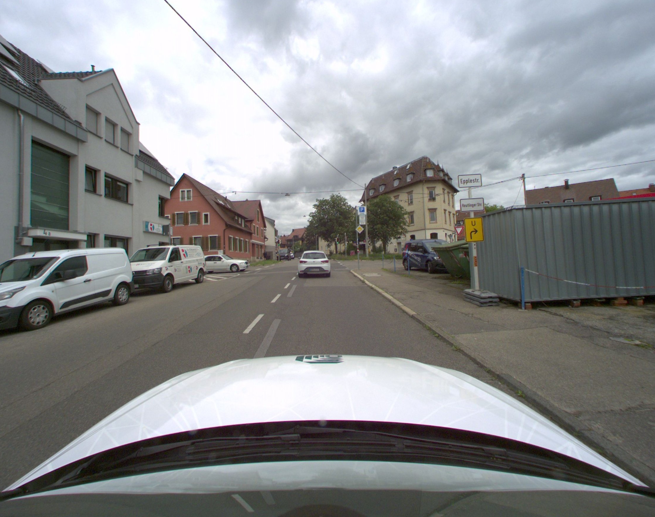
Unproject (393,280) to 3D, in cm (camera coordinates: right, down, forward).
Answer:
(278, 91, 1233)

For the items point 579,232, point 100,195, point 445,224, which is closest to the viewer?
point 579,232

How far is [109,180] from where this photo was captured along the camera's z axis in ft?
45.5

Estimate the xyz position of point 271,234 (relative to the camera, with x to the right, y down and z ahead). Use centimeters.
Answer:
(-1198, -512, 5944)

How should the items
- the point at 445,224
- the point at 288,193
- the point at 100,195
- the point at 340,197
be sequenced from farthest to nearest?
the point at 340,197, the point at 445,224, the point at 288,193, the point at 100,195

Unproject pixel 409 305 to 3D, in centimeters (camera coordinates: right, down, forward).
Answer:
(205, 116, 738)

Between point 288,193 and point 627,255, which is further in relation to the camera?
point 288,193

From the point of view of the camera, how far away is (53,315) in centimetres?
642

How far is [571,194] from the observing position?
53.9 m

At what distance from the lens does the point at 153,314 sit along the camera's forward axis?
706 centimetres

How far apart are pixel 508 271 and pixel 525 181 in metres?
34.9

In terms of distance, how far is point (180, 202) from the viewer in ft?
101

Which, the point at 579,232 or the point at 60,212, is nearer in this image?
the point at 579,232

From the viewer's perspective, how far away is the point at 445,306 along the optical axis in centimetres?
690

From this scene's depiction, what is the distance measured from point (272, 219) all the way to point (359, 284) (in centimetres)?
5287

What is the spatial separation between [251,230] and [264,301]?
33.3 metres

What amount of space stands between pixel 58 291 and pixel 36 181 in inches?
264

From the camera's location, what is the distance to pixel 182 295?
33.2 ft

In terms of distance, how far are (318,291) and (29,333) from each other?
24.2ft

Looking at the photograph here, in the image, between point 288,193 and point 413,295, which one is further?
point 288,193

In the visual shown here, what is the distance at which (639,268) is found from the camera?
6362 mm

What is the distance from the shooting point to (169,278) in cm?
1149

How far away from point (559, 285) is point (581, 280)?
0.48 m
